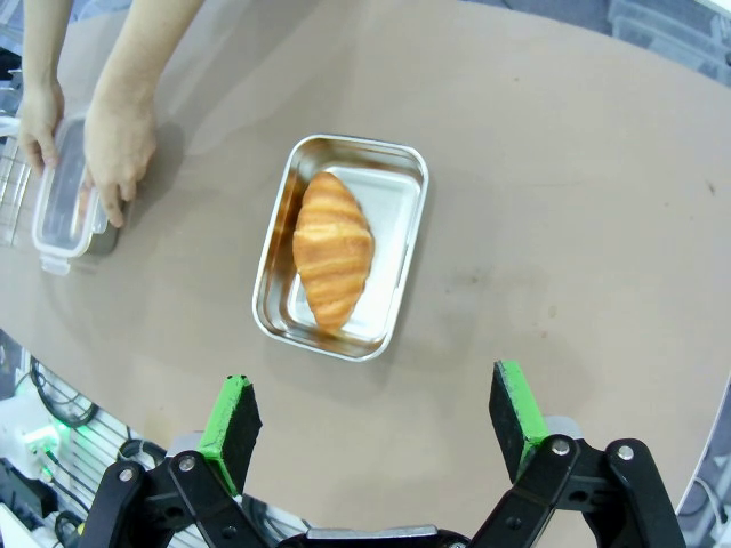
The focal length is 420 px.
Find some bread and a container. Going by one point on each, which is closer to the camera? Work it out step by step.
Bread: pixel (334, 240), depth ≈ 35.0 cm
Container: pixel (384, 174), depth ≈ 38.9 cm
Depths: 35.0 < 38.9
Closer: bread
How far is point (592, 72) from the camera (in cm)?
34.6
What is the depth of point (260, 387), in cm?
41.1
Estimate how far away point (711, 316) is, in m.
0.31
